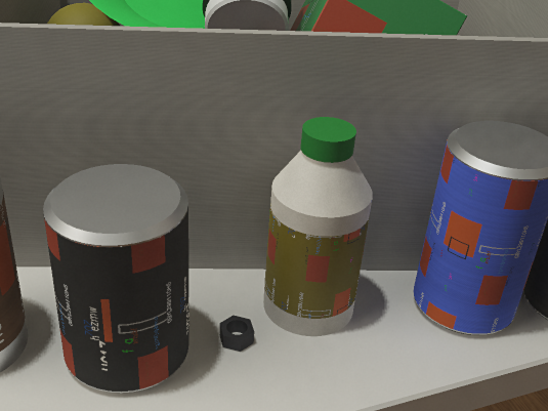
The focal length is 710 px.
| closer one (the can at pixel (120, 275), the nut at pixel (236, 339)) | the can |
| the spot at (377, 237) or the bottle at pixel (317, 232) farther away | the spot at (377, 237) |
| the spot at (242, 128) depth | 433 millimeters |
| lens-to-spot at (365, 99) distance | 429 millimeters |
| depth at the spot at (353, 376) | 417 millimeters |
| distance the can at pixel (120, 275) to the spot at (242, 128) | 133 millimeters |
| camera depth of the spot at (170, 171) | 447 millimeters |
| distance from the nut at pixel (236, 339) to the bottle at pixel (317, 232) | 84 millimeters |
